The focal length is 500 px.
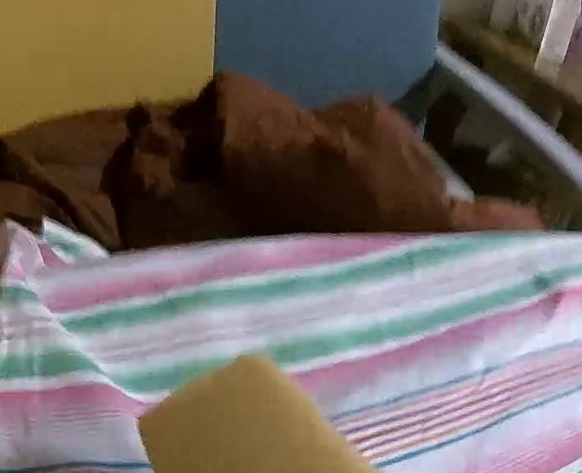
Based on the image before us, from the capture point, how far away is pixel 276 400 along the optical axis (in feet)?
0.39

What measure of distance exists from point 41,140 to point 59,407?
531 mm

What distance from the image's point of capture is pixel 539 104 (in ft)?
2.73

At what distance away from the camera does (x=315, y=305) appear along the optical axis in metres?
0.28

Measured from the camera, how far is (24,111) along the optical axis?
674mm

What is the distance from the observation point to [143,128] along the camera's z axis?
627 mm

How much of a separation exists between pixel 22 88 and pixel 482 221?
0.66 m

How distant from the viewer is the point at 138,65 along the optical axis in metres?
0.69

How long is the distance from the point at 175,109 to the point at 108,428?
52.7 centimetres

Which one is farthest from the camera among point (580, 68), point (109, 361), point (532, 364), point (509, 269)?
point (580, 68)

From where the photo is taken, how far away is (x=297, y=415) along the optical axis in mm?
115

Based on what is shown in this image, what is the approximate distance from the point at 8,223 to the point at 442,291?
291 mm

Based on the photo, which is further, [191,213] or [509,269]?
[191,213]

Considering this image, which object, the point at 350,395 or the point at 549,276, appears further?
the point at 549,276

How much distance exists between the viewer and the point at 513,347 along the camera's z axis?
0.27 meters

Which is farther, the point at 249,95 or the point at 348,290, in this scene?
the point at 249,95

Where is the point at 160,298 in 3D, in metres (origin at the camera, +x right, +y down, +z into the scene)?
(-0.072, 0.033, 0.270)

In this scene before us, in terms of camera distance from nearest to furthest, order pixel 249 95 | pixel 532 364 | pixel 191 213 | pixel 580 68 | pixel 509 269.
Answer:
pixel 532 364 < pixel 509 269 < pixel 191 213 < pixel 249 95 < pixel 580 68

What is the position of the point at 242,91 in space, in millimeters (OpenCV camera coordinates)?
(-58, -177, 589)

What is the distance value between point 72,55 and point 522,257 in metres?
0.65

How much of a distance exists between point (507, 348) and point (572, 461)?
7.7cm

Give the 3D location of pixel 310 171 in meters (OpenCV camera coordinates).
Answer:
(0.015, -0.051, 0.391)

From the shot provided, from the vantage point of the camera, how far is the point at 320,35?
29.24 inches
